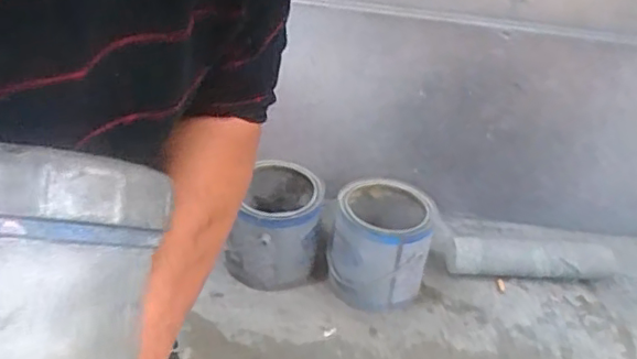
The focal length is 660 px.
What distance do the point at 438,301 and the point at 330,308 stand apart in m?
0.183

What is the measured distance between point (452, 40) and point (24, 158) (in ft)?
3.094

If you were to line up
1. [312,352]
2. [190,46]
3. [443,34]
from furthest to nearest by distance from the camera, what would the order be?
[443,34] → [312,352] → [190,46]

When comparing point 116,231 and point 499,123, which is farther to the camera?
point 499,123

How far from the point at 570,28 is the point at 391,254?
43.3cm

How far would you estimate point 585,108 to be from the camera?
109.3 centimetres

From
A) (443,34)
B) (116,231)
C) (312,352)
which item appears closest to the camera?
(116,231)

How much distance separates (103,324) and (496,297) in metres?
0.985

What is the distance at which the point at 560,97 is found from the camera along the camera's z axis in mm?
1096

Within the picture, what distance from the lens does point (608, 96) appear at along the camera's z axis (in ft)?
3.511

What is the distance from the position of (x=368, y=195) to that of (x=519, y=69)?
320 mm

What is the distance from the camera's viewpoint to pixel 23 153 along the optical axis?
19.5 centimetres

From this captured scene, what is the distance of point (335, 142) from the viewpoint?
114.5 cm

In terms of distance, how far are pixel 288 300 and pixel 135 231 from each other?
86.6cm

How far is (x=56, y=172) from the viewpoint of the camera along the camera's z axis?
7.79 inches

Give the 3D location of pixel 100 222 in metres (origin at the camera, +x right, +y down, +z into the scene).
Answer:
(-0.068, 0.014, 0.206)

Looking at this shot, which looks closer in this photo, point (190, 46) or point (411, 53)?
point (190, 46)

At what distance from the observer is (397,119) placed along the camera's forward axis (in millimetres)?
1144

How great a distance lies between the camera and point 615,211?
1232 mm

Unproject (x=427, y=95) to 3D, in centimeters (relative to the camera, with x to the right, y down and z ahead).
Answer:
(18.4, -14.3, 112.0)

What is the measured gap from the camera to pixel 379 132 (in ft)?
3.785

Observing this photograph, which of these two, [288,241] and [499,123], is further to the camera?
[499,123]

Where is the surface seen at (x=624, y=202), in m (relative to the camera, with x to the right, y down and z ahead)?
(0.567, 0.042, 1.224)
